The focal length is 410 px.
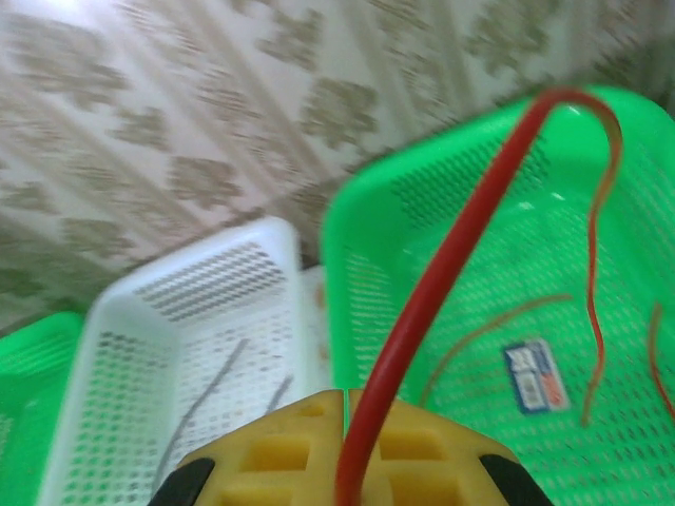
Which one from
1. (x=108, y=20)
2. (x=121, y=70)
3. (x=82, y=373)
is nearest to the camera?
(x=108, y=20)

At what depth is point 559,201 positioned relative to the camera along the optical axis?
14.80 inches

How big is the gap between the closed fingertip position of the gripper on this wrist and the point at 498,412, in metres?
0.27

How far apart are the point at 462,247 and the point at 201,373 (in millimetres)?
476

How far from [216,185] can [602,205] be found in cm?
34.5

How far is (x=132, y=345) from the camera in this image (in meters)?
0.46

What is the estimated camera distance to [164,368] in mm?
480

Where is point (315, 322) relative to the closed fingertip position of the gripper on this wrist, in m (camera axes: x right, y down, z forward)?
(-0.027, 0.036, 0.335)

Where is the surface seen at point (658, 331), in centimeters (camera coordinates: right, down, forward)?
(23.1, 5.7, 29.6)

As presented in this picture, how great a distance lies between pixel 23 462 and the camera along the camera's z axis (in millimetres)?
536

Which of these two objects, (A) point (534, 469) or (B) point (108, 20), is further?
(A) point (534, 469)

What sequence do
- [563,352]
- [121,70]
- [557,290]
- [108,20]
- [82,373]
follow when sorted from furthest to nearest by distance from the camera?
1. [82,373]
2. [557,290]
3. [563,352]
4. [121,70]
5. [108,20]

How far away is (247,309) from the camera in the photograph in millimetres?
477

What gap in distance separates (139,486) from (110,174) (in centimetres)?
30.5

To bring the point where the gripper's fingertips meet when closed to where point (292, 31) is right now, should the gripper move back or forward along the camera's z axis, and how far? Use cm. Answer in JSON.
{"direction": "forward", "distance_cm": 18.5}

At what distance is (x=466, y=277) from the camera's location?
1.257ft

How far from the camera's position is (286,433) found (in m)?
0.07

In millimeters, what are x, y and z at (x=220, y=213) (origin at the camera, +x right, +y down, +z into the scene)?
(-121, -40, 416)

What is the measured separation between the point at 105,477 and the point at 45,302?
0.24 m

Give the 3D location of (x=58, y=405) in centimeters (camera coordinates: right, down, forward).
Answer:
(-38.8, 21.0, 56.0)

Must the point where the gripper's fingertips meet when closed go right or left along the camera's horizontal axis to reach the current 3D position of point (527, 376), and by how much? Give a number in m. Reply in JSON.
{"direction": "right", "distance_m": 0.145}

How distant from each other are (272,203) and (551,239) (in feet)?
0.86

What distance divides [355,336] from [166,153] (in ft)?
0.72

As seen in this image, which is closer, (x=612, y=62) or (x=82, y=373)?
(x=612, y=62)

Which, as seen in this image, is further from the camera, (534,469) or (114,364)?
(114,364)

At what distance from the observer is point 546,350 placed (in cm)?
32.3

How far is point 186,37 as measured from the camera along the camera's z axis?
0.27 meters
